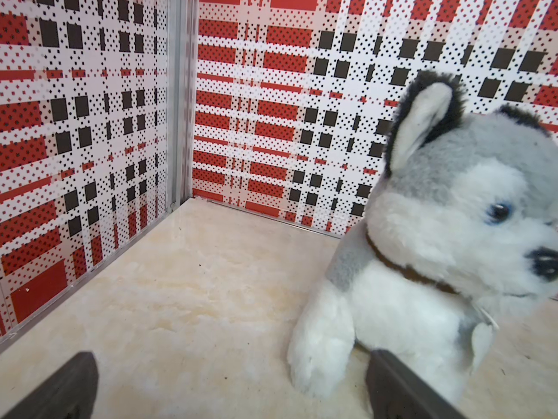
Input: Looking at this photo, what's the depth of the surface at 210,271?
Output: 368 mm
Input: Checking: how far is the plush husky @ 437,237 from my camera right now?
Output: 184 mm
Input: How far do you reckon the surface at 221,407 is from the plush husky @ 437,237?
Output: 195 mm
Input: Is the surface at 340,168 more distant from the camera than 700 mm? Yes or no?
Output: no
